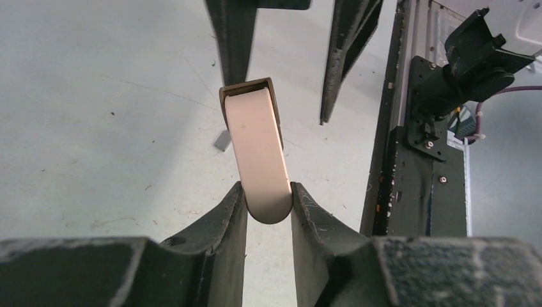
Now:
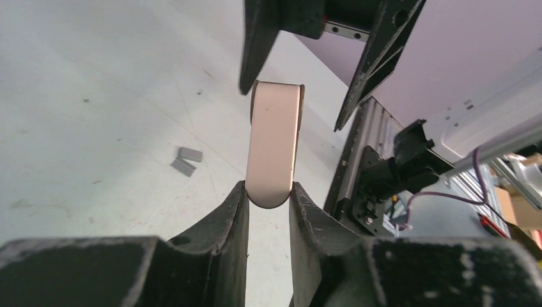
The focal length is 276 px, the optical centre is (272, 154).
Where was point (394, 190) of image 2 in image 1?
[456, 104]
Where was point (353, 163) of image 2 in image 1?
[400, 83]
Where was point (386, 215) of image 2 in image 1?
[450, 131]
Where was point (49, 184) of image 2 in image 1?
[111, 201]
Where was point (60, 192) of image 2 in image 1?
[122, 205]
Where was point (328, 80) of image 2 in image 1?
out of view
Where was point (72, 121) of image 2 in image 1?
[108, 137]
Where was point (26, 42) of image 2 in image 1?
[44, 75]
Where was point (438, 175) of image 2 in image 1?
[512, 75]
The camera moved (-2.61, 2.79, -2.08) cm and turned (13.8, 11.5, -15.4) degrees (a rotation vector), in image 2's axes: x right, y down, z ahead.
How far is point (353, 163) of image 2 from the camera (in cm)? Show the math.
In image 1: (400, 83)
Lens distortion: small
Without the rotation = (400, 83) rotated by (-13.8, -11.5, 15.4) degrees = (341, 179)
Disparity in y = 179 − 163 = 16 px
Pixels from centre = 179 − 154 = 25 px
Depth = (focal length × move down − pixels from centre × move ahead) ÷ disparity = (276 × 2.79 − 25 × (-2.08)) ÷ 16 = (770.04 − (-52)) ÷ 16 = 822.04 ÷ 16 = 51.4 cm
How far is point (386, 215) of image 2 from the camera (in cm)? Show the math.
In image 1: (450, 131)
Lens distortion: small
Without the rotation = (450, 131) rotated by (-13.8, -11.5, 15.4) degrees = (375, 234)
Disparity in y = 234 − 215 = 19 px
Pixels from centre = 234 − 154 = 80 px
Depth = (focal length × move down − pixels from centre × move ahead) ÷ disparity = (276 × 2.79 − 80 × (-2.08)) ÷ 19 = (770.04 − (-166.4)) ÷ 19 = 936.44 ÷ 19 = 49.3 cm
